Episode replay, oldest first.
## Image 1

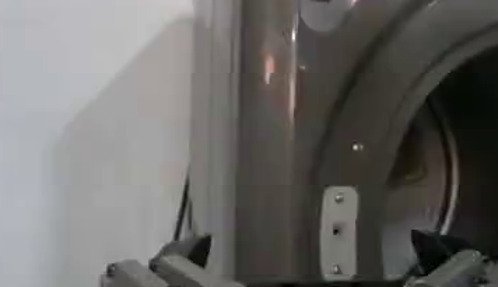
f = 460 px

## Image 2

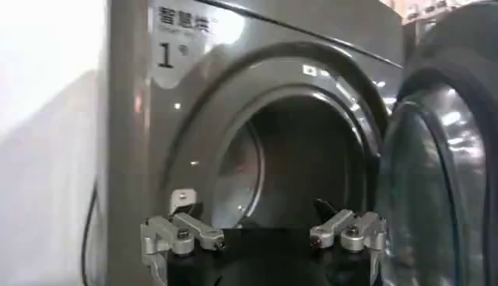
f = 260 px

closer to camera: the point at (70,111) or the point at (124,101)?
The point at (124,101).
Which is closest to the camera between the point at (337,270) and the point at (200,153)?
The point at (337,270).
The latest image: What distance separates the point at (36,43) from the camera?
0.857m.
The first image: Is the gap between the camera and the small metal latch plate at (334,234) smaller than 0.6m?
Yep.
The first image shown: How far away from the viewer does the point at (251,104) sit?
0.410m.
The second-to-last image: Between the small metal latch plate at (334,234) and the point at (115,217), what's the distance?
0.796m.
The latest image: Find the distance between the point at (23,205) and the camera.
0.835m.
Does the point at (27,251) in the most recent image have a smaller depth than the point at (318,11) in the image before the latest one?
Nope.
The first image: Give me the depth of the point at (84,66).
1.093m.
